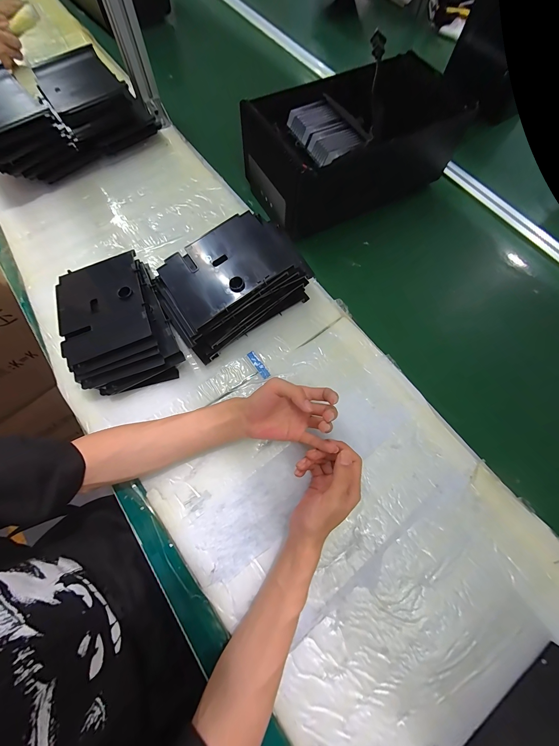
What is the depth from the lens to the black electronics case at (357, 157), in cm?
50.5
